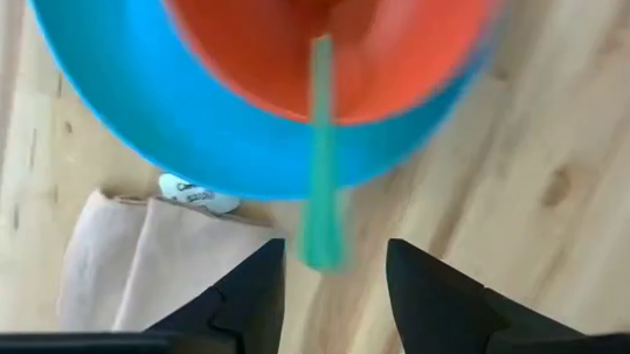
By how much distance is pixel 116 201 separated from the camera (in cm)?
22.8

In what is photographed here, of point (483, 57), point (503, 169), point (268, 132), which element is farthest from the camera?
point (503, 169)

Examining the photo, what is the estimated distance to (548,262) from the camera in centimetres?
30.2

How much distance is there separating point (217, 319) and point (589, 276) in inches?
13.98

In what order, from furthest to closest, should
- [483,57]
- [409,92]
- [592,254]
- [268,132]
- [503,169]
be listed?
[592,254]
[503,169]
[483,57]
[268,132]
[409,92]

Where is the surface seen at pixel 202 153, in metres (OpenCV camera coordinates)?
(-0.066, -0.014, 0.222)

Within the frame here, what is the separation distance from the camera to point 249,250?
0.248 metres

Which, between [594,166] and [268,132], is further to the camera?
[594,166]

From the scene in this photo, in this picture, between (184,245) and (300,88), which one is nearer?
(300,88)

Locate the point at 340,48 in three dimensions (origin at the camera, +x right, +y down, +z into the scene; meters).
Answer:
(0.015, -0.074, 0.221)

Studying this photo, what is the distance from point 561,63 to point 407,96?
163 millimetres

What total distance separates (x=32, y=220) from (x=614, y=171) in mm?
414

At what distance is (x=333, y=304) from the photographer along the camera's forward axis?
285 mm

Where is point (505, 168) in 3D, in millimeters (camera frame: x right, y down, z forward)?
(139, -6, 277)

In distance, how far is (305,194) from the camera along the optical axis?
0.224 metres

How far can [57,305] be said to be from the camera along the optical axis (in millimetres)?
248

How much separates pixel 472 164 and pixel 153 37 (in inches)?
8.80

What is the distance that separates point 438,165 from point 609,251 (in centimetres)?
17.3

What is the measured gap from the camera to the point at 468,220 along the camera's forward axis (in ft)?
0.926

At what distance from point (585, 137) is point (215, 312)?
0.310 metres

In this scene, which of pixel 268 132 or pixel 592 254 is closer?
pixel 268 132

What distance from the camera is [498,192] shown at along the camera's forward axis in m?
0.280

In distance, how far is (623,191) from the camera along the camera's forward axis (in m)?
0.294
